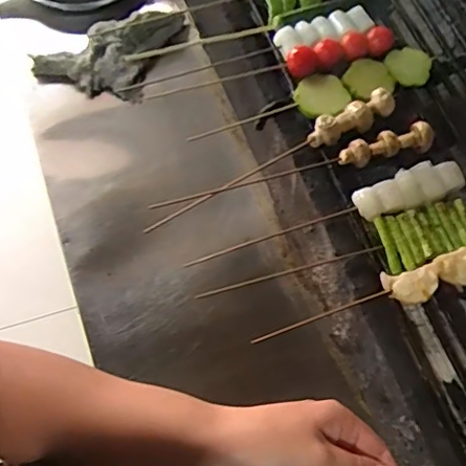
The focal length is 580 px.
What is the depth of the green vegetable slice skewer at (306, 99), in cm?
51.6
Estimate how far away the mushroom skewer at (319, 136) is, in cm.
50.2
